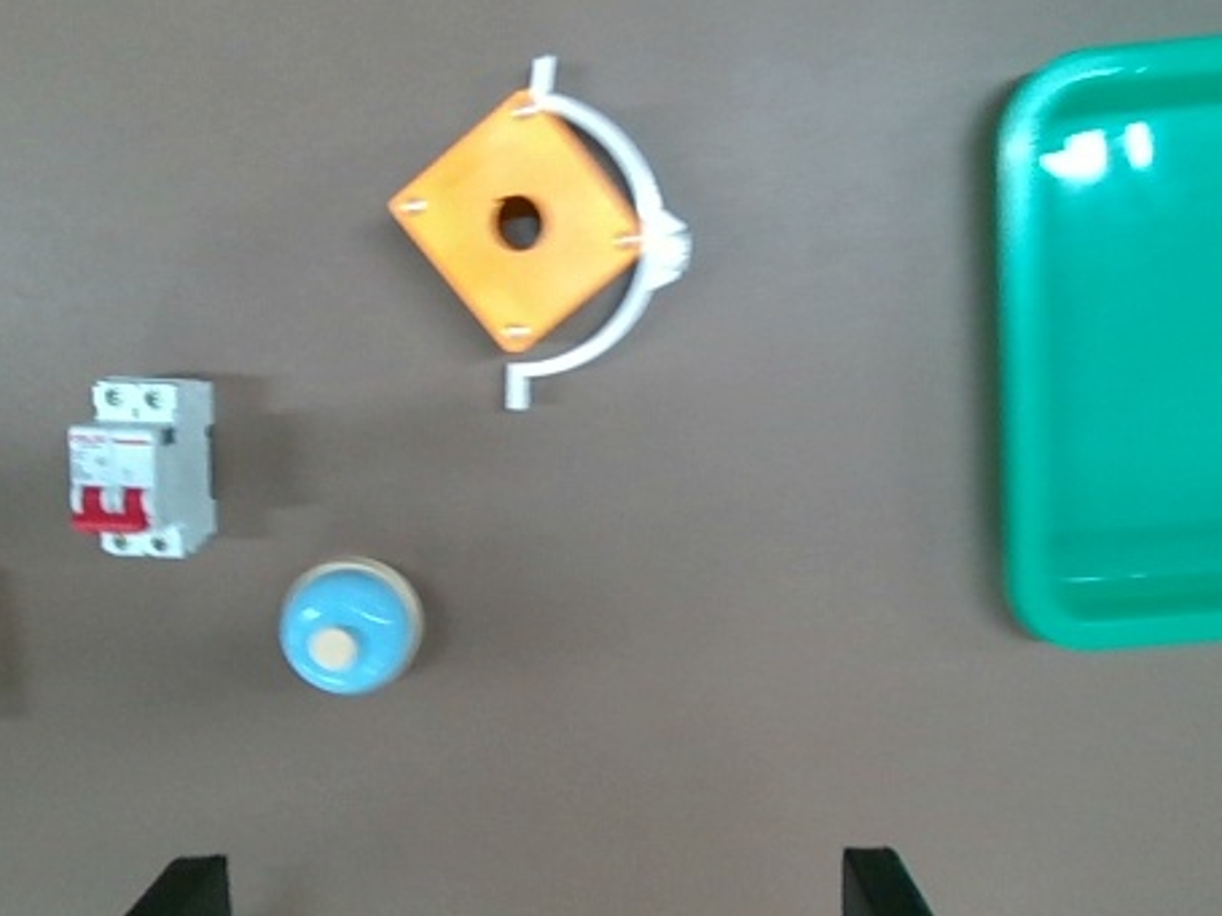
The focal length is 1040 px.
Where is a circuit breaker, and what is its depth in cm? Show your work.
Position in the image: (143, 449)
Edge pixels: (140, 376), (143, 554)
Size in the image = √((143 - 140)² + (554 - 376)²) = 178 px
Real size ≈ 7.8 cm
Distance = focal length · real size / size in the image = 1040 · 7.8 / 178 = 45.6 cm
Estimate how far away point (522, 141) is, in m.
0.405
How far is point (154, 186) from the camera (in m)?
0.472
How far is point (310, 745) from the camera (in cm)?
52.5
